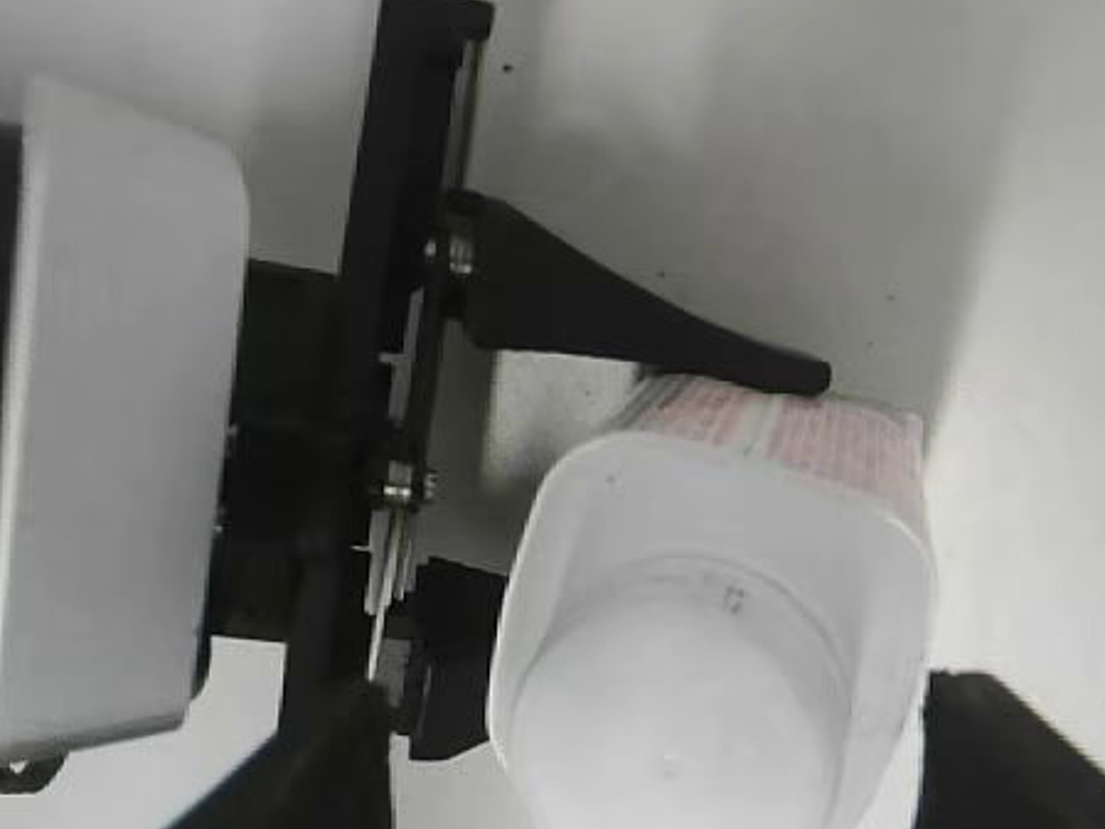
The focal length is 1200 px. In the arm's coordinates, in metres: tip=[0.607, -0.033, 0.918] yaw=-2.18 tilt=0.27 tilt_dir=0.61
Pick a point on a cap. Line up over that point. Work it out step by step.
Cap: pixel (670, 744)
Going straight down, the gripper lands at: (687, 706)
Gap right in the image ≈ -0.002 m
Gap up in the image ≈ -0.005 m
Image right, in the arm's axes = (cos(yaw), sin(yaw)) = (cos(-2.18), sin(-2.18)) = (-0.572, -0.820)
Image up, in the arm's axes = (-sin(yaw), cos(yaw)) = (0.820, -0.572)
Move = gap right · image right + gap up · image up = -0.002 · (-0.572, -0.820) + (-0.005) · (0.820, -0.572) = (-0.003, 0.004) m
Goal = tip + move = (0.607, -0.033) + (-0.003, 0.004) = (0.604, -0.029) m
Distance to move = √((-0.003)² + 0.004²) = 0.005 m
Lined up before the move (within 0.02 m)? 0.005 < 0.02, so yes
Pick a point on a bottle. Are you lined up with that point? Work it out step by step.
Bottle: pixel (862, 495)
Going straight down, the gripper lands at: (687, 706)
Gap right in the image ≈ 0.016 m
Gap up in the image ≈ 0.014 m
Image right, in the arm's axes = (cos(yaw), sin(yaw)) = (cos(-2.18), sin(-2.18)) = (-0.572, -0.820)
Image up, in the arm's axes = (-sin(yaw), cos(yaw)) = (0.820, -0.572)
Move = gap right · image right + gap up · image up = 0.016 · (-0.572, -0.820) + 0.014 · (0.820, -0.572) = (0.002, -0.021) m
Goal = tip + move = (0.607, -0.033) + (0.002, -0.021) = (0.609, -0.054) m
Distance to move = √(0.002² + (-0.021)²) = 0.021 m
Lined up (within 0.02 m)? 0.021 ≥ 0.02, so no
